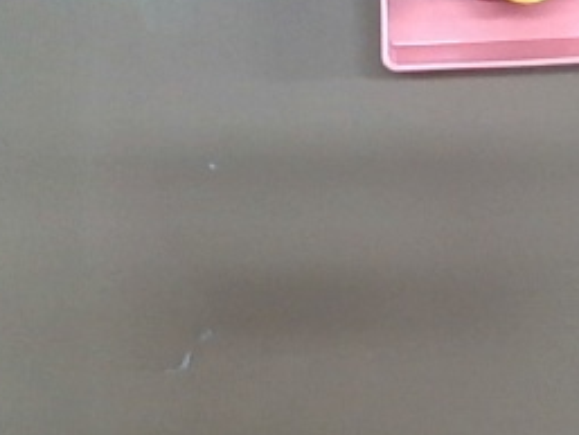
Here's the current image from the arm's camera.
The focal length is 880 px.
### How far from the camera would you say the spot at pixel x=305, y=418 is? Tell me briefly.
23.5 inches, roughly.

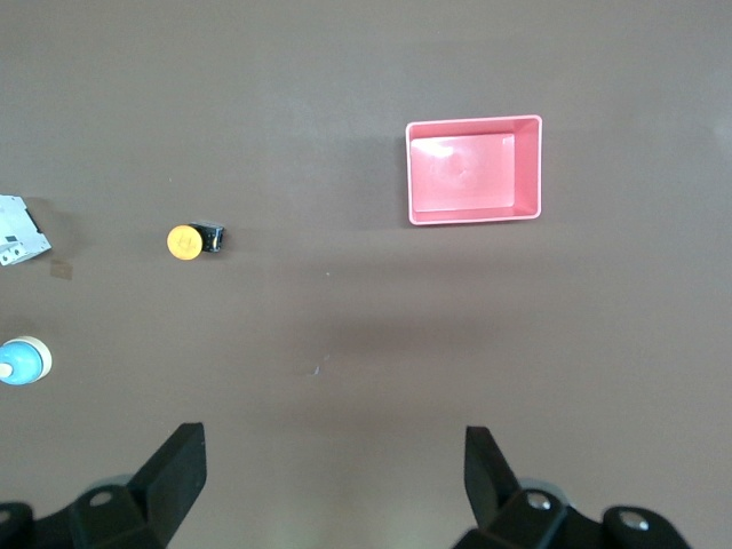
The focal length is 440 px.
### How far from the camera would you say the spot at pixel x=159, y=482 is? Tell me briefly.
4.6 inches, roughly.

